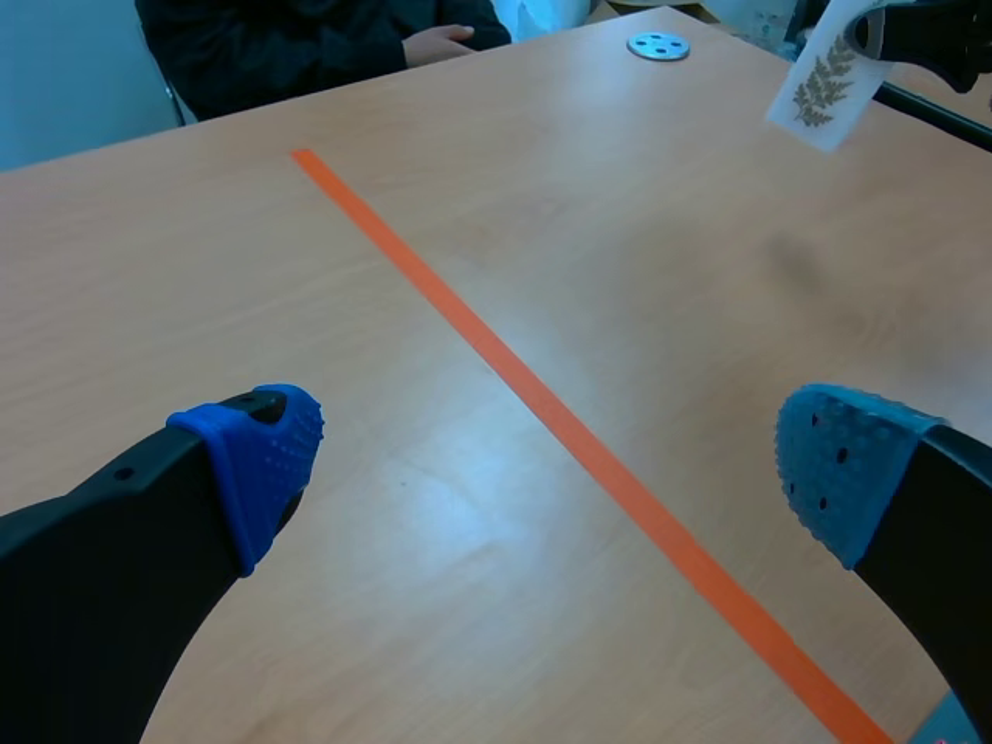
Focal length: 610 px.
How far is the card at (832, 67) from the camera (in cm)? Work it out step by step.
Physical size ≈ 5.5 cm
Edge pixels: (803, 50), (874, 92)
Size in the image = √((874 - 803)² + (92 - 50)²) = 82 px
Distance from the camera = focal length · physical size / size in the image = 610 · 5.5 / 82 = 40.9 cm
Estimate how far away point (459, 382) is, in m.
0.388
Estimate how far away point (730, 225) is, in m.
0.511
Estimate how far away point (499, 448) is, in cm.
35.7
